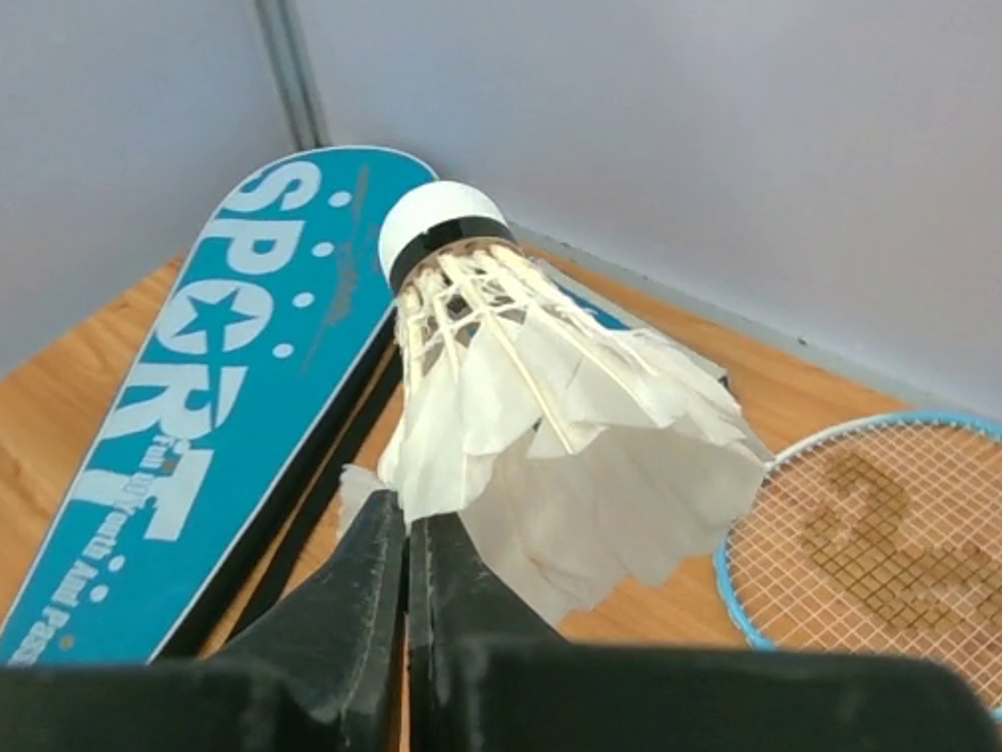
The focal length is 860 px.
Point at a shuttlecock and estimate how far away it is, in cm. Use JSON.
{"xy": [575, 440], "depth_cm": 12.0}
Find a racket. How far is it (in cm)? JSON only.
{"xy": [921, 546], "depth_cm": 51.9}
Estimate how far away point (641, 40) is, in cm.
60.0
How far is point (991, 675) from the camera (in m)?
0.462
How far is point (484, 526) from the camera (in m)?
0.128
